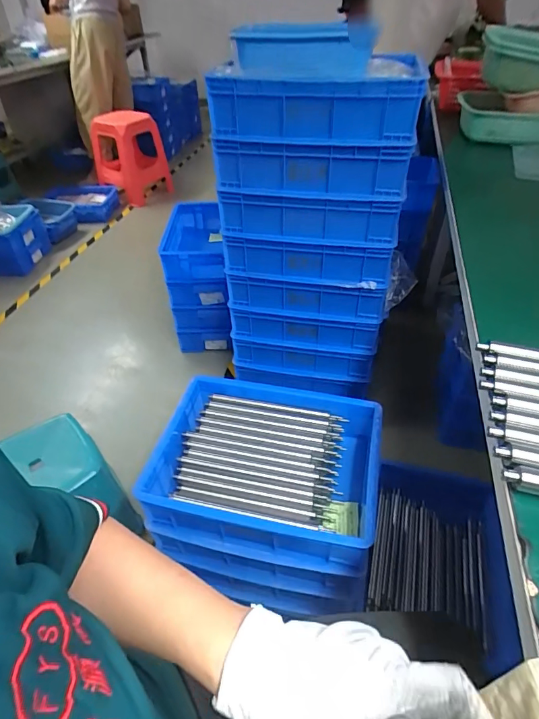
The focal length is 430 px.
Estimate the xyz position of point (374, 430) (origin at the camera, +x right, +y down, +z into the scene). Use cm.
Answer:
(20.3, 13.7, 82.2)

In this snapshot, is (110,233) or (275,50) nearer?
(275,50)

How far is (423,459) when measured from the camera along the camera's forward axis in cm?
123.3

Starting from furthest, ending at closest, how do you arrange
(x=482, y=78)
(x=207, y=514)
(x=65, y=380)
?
1. (x=65, y=380)
2. (x=482, y=78)
3. (x=207, y=514)

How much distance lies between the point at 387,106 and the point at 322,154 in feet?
0.492

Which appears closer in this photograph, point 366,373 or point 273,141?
point 273,141

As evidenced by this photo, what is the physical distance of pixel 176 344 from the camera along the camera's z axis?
63.21 inches

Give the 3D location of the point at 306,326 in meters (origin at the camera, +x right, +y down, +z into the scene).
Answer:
(0.095, -0.086, 1.104)

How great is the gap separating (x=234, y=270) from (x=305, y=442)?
47.5 centimetres

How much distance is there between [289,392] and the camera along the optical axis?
88.7 centimetres

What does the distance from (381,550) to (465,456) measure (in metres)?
0.413

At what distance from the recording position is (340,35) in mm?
704

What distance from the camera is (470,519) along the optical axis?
1042 millimetres

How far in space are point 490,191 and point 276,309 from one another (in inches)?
23.98

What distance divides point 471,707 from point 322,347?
95.8cm

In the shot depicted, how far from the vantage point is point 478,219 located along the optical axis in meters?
1.125

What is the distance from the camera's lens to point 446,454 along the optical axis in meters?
1.203

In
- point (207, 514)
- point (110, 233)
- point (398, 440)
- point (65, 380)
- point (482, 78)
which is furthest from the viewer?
point (110, 233)

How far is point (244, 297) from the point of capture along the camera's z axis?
109.9cm

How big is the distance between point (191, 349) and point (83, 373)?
0.415 metres

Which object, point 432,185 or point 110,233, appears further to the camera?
point 110,233

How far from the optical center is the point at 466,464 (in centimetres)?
115.3

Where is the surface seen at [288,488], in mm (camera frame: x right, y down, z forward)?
(34, 231, 762)
